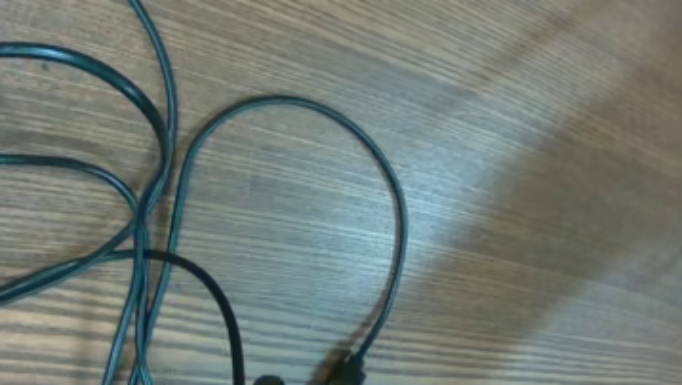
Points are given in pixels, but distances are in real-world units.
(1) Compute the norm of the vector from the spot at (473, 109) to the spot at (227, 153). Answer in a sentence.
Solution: The Euclidean distance from the spot at (473, 109) to the spot at (227, 153) measures 13.7 centimetres.
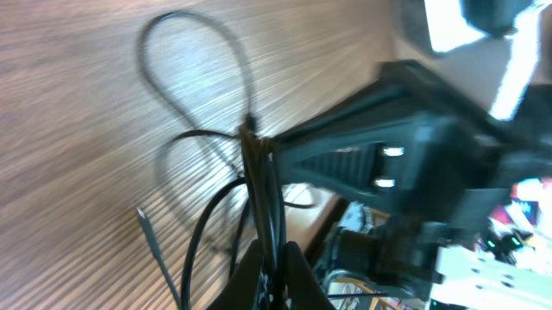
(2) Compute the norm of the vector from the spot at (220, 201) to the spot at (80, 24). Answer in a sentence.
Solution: The Euclidean distance from the spot at (220, 201) to the spot at (80, 24) measures 18.3 centimetres.
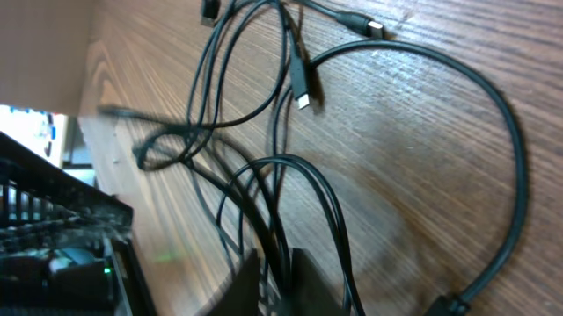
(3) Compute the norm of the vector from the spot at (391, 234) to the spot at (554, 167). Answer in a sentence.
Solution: The Euclidean distance from the spot at (391, 234) to the spot at (554, 167) measures 6.5 centimetres.
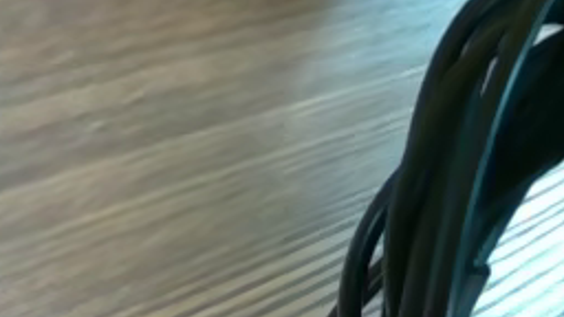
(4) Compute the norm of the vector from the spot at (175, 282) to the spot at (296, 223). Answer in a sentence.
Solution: The Euclidean distance from the spot at (175, 282) to the spot at (296, 223) measures 4.0 centimetres.
